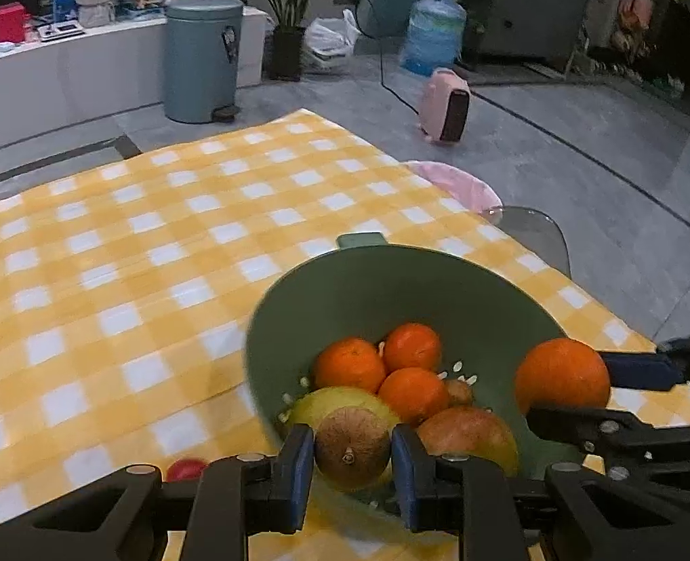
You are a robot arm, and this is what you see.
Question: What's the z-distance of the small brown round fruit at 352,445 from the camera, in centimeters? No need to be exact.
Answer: 14 centimeters

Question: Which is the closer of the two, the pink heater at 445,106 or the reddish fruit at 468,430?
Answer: The reddish fruit

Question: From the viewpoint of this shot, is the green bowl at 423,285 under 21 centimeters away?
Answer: No

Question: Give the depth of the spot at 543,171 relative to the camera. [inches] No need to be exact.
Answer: 68 inches

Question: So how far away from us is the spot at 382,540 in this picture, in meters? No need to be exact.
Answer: 0.26 meters

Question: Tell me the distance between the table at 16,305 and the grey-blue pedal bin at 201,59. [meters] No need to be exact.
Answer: 1.33 meters

